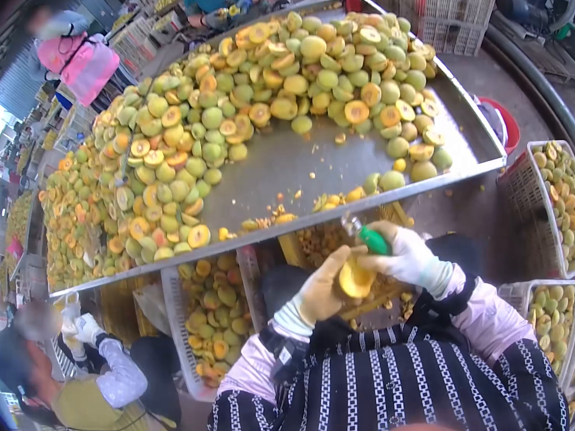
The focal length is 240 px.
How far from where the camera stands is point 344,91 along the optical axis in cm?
54.0

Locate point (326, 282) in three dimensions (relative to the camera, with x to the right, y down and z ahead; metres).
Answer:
(0.056, 0.099, 0.336)

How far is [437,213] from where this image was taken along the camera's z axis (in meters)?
0.824

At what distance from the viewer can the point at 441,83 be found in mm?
530

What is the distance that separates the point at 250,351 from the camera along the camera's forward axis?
1.070 feet

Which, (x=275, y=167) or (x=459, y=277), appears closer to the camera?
(x=459, y=277)

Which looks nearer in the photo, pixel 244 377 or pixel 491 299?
pixel 491 299

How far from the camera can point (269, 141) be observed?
2.185ft

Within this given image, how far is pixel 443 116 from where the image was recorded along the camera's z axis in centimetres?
51.5

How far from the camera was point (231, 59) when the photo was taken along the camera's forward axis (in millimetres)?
562

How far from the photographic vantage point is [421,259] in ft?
0.926

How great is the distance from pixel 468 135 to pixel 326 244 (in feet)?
2.097

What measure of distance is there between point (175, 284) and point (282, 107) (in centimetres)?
72.4

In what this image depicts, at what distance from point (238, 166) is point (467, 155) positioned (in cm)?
63.4

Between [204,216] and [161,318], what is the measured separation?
1.868 ft

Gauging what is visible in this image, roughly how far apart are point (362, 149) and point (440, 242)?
0.576m

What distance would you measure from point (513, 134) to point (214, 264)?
125.6 centimetres

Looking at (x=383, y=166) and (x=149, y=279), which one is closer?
(x=383, y=166)

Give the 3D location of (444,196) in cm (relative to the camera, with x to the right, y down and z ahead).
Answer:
(64.7, -8.5, 83.0)

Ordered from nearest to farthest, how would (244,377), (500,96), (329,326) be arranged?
(244,377)
(329,326)
(500,96)

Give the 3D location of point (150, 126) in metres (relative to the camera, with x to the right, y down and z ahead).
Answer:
(-0.385, -0.246, 0.548)

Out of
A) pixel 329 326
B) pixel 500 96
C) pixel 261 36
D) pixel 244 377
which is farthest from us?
pixel 500 96

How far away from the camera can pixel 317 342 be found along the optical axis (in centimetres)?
43.9
